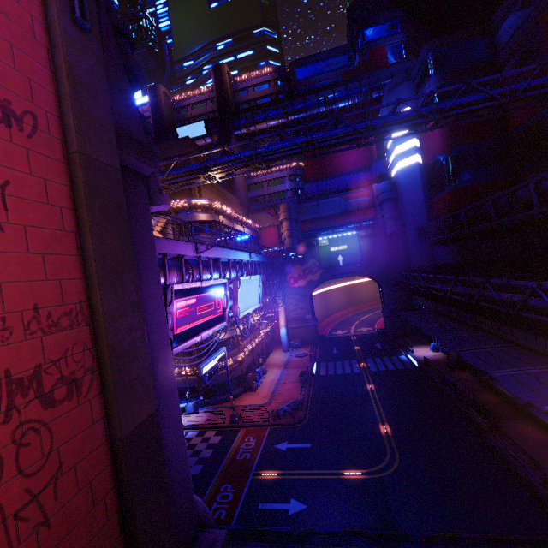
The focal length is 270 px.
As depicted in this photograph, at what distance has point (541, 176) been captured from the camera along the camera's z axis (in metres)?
18.1

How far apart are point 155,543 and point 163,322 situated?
578cm

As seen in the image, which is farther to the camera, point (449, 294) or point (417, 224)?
point (417, 224)

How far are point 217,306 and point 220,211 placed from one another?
19.5 meters

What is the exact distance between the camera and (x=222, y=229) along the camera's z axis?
33.3m

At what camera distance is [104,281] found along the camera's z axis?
6047mm

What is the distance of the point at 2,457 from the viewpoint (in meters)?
4.10

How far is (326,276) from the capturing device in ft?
161

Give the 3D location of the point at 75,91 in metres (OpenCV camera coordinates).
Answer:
(-4.39, -4.04, 6.06)

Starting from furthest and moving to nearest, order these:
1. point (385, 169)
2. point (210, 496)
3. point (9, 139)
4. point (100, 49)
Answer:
point (385, 169) > point (210, 496) > point (100, 49) > point (9, 139)

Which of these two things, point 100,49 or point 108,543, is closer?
point 108,543

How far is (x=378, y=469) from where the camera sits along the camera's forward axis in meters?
17.8

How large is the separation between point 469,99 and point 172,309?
2633cm

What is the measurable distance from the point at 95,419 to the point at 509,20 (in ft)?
172

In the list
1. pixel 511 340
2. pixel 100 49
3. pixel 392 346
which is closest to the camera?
pixel 100 49

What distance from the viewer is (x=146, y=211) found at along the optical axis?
980 cm

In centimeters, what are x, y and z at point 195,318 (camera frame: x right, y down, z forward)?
(-408, 234, 1427)

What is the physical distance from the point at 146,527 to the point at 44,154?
27.1 ft

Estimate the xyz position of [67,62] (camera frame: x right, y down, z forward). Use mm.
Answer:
(-4493, -4586, 5953)

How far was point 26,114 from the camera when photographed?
5.23m

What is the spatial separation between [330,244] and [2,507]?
46997mm

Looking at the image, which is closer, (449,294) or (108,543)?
(108,543)

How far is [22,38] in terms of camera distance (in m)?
5.39
